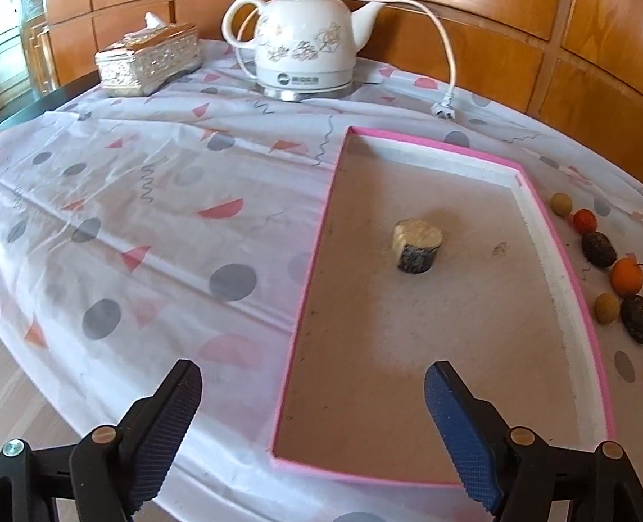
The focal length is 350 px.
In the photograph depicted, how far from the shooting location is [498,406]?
6.54 inches

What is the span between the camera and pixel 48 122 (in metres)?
0.423

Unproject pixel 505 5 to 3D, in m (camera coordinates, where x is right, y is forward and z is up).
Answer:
(0.272, 0.349, 0.376)

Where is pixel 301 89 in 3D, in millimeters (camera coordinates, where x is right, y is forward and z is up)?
(-26, 434, 237)

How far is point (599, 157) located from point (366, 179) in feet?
1.394

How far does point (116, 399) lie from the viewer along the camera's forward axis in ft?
0.544

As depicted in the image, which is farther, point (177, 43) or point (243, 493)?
point (177, 43)

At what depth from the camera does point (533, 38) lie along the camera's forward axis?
368 millimetres

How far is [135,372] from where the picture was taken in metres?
0.170

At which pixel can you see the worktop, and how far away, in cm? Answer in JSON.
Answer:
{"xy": [102, 239], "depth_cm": 23.8}

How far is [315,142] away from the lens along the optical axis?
351mm

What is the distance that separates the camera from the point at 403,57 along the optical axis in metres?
0.483

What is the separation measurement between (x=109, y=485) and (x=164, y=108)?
48.9 cm

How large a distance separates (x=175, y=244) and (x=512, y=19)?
535mm

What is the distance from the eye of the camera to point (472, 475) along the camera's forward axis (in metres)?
0.068

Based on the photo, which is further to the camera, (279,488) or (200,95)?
(200,95)

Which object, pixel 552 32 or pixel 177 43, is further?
pixel 177 43

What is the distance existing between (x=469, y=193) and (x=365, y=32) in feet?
0.945
